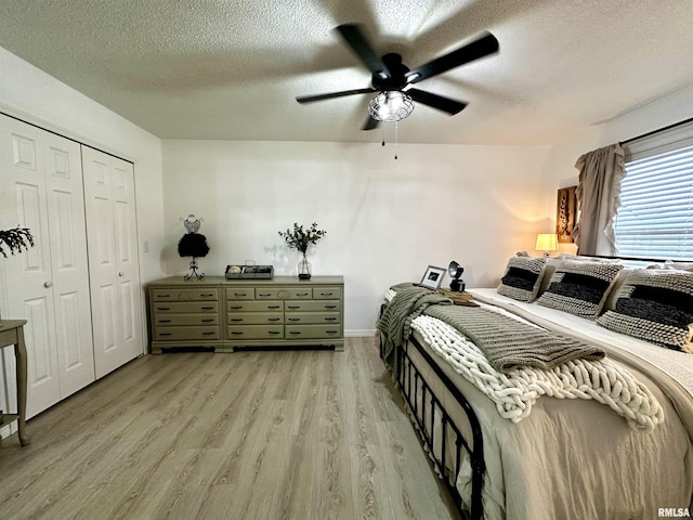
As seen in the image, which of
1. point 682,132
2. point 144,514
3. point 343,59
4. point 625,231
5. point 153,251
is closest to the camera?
point 144,514

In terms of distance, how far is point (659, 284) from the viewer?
1638mm

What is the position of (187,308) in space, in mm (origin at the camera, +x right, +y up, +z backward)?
(-1769, -537, -3135)

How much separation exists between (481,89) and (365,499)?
2855 millimetres

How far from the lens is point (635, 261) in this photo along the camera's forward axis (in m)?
2.56

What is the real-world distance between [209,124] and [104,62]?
1044mm

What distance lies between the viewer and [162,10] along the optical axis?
1508 mm

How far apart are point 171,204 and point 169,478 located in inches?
117

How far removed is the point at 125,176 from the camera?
285 centimetres

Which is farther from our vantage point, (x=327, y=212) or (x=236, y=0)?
(x=327, y=212)

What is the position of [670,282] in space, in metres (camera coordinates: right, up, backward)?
(1.84, -0.13, -1.60)

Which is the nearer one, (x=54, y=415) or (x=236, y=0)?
(x=236, y=0)

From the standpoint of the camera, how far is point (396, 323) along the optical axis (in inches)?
85.2

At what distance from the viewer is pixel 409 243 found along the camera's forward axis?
12.0 ft

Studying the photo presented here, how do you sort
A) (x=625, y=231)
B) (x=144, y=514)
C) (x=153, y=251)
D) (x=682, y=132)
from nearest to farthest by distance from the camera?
(x=144, y=514) → (x=682, y=132) → (x=625, y=231) → (x=153, y=251)

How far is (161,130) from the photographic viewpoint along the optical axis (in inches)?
124

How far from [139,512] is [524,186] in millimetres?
4544

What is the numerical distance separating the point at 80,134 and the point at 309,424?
2.94 meters

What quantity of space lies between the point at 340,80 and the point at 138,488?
2.81 m

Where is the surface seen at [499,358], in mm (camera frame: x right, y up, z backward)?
(609, -389, -1117)

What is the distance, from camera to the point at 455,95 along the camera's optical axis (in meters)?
2.35

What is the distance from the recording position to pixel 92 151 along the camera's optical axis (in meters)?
2.45

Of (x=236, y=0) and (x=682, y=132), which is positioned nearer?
(x=236, y=0)
